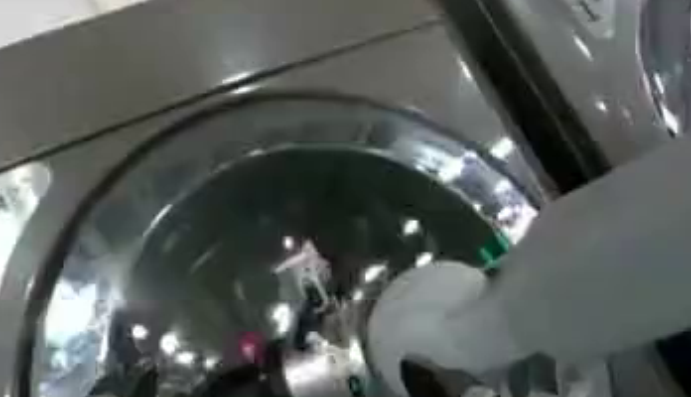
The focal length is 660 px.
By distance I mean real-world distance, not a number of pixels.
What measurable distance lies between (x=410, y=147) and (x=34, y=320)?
406 millimetres

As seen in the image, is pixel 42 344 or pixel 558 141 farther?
pixel 558 141

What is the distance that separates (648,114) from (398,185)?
1.245ft

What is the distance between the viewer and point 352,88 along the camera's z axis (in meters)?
0.717

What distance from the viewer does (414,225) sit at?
2.303 ft

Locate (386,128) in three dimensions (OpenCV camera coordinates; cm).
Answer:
(4.0, -7.3, 70.1)

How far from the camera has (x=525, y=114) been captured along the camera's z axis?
885mm

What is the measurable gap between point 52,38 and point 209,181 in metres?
0.227

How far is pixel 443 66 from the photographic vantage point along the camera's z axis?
2.498ft

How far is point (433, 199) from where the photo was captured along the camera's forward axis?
0.698 metres

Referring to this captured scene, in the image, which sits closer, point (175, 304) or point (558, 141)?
point (175, 304)

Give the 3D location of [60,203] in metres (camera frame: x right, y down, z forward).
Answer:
(-0.269, 0.004, 0.590)

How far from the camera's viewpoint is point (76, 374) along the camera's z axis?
0.538 meters

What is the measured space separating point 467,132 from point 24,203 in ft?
1.513

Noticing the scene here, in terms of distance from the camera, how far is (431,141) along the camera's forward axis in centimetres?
70.5

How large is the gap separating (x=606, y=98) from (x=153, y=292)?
1.992 feet

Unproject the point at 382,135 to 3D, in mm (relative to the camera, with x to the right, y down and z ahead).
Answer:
(36, -64, 698)

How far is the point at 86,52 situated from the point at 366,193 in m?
0.325

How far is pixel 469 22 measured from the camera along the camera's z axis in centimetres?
93.2

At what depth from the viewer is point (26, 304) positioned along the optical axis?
21.58 inches
